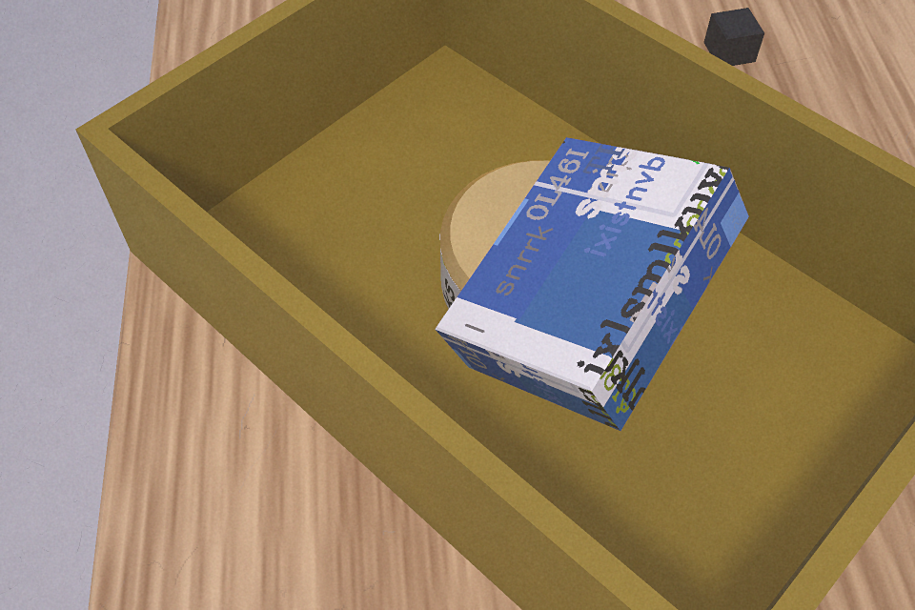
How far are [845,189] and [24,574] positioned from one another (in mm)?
957

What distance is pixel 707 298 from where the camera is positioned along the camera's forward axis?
0.409m

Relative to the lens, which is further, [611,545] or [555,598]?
[611,545]

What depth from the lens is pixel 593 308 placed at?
0.309 meters

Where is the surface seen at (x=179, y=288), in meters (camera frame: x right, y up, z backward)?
(-0.116, 0.007, -0.404)

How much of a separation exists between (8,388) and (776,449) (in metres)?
1.032

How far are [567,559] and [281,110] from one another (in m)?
0.252

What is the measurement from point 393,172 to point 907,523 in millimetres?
259

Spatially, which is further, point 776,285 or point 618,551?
point 776,285

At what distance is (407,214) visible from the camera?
0.435 m

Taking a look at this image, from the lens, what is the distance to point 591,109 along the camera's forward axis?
449mm

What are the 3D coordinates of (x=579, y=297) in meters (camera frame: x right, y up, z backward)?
(0.040, 0.002, -0.315)

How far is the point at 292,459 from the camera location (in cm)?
36.9

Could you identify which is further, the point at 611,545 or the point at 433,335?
the point at 433,335

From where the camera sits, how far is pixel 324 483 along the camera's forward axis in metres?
0.364

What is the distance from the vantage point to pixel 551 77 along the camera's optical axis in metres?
0.456

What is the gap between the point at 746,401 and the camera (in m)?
0.380
